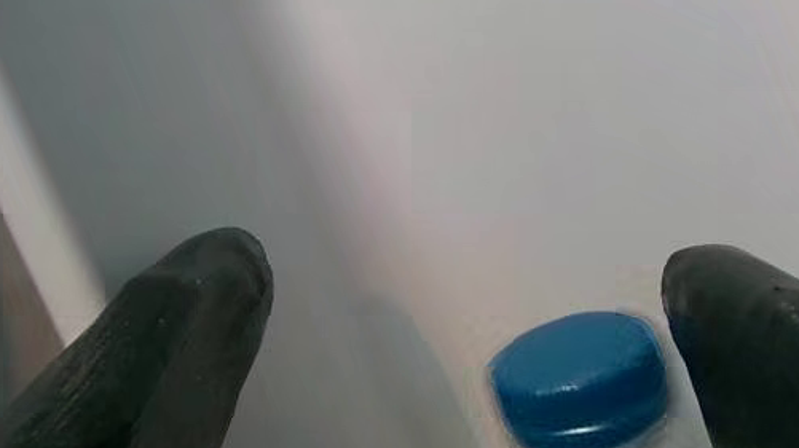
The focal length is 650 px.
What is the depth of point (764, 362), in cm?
7.3
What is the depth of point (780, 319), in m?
0.072
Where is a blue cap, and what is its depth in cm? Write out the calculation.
Position in the image: (581, 383)
Edges: (501, 416), (664, 361)
Size in pixels = √((664 - 501)² + (416 - 361)²) = 172 px
Real size ≈ 2.6 cm
Distance from the camera = focal length · real size / size in pixels = 650 · 2.6 / 172 = 9.8 cm
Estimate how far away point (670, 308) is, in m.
0.097
